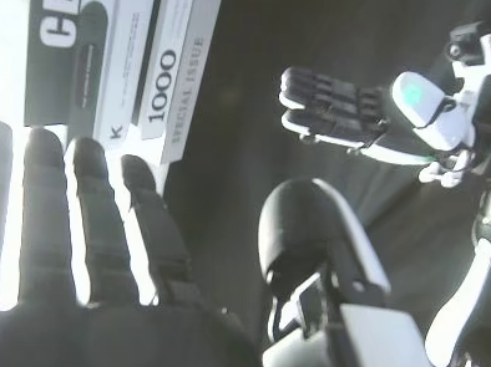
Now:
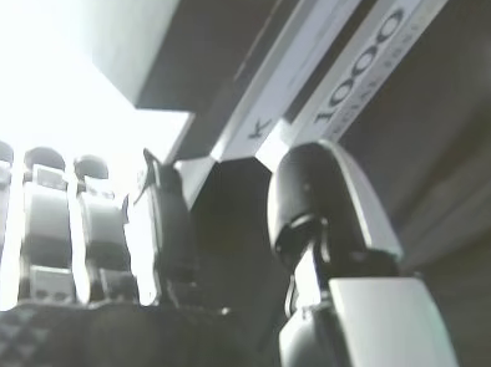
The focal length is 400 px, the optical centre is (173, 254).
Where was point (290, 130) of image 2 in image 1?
[140, 130]
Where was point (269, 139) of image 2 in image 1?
[129, 138]
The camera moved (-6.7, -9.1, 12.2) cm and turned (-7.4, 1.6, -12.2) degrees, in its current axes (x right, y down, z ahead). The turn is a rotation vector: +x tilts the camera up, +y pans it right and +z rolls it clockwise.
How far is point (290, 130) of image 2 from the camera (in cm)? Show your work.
Match in image 1: (140, 130)
Lens distortion: small
With the camera's turn undone = (140, 130) rotated by (7.4, -1.6, 12.2) degrees = (161, 65)
Parallax in x = 161 - 290 = -129 px
Pixels from centre = 161 - 173 = -12 px
Depth = (focal length * move right - pixels from centre * move ahead) / parallax = (400 * (-6.7) - (-12) * 12.2) / (-129) = (-2680 - (-146.4)) / (-129) = -2533.6 / (-129) = 19.6 cm
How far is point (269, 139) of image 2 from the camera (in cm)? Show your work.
Match in image 1: (129, 138)
Lens distortion: small
With the camera's turn undone = (129, 138) rotated by (7.4, -1.6, 12.2) degrees = (148, 71)
Parallax in x = 148 - 269 = -121 px
Pixels from centre = 148 - 173 = -25 px
Depth = (focal length * move right - pixels from centre * move ahead) / parallax = (400 * (-6.7) - (-25) * 12.2) / (-121) = (-2680 - (-305)) / (-121) = -2375 / (-121) = 19.6 cm
